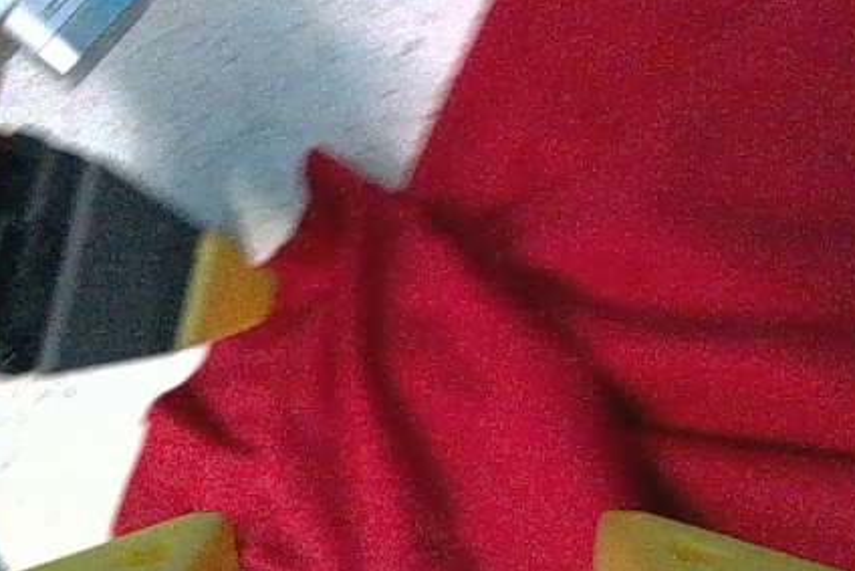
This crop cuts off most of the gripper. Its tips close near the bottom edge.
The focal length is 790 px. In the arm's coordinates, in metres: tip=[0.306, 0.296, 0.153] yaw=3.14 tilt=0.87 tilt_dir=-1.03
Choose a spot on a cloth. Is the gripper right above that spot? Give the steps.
Cloth: at (706, 263)
Spot straight below the gripper: (673, 504)
Offset right in the picture ~ 0.014 m
Offset up in the picture ~ 0.057 m
Picture right, in the arm's axes = (cos(yaw), sin(yaw)) = (cos(3.14), sin(3.14)) = (-1.000, 0.002)
Picture up, in the arm's axes = (-sin(yaw), cos(yaw)) = (-0.002, -1.000)
Move = offset right * picture right + offset up * picture up = 0.014 * (-1.000, 0.002) + 0.057 * (-0.002, -1.000) = (-0.014, -0.057) m
New position = tip + move = (0.306, 0.296) + (-0.014, -0.057) = (0.292, 0.239) m
Length of the move = sqrt((-0.014)**2 + (-0.057)**2) = 0.059 m
Lined up (within 0.02 m)? 0.059 >= 0.02, so no
